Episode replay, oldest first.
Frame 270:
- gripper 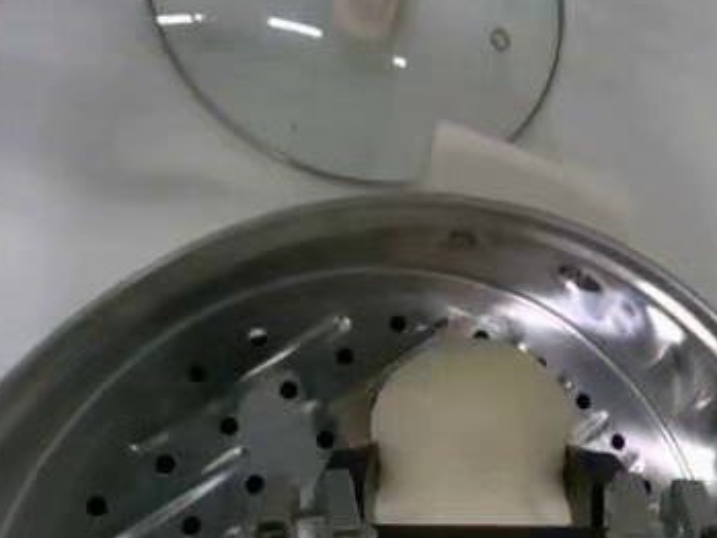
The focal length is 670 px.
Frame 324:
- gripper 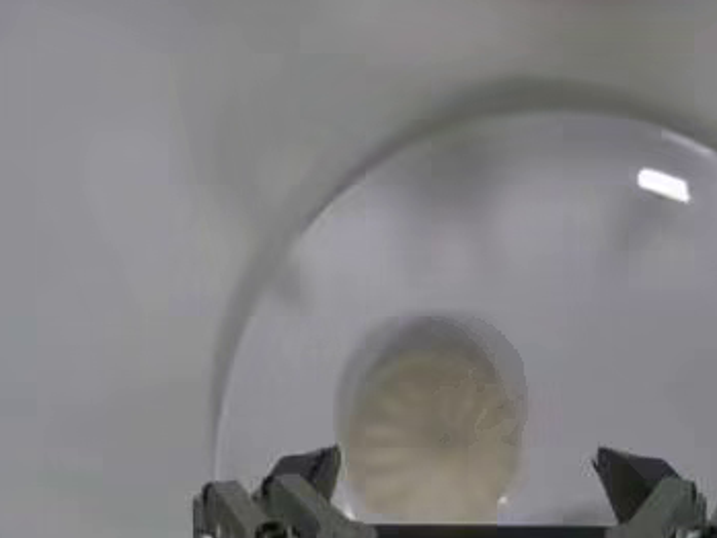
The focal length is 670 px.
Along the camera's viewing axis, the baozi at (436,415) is 12.1 in out.
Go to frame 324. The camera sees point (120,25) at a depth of 13.1 in.
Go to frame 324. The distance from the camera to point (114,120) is 12.9 in.
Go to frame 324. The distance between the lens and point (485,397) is 12.1 in.
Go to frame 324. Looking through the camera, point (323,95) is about 12.8 in away.
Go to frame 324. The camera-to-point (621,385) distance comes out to 12.1 in.
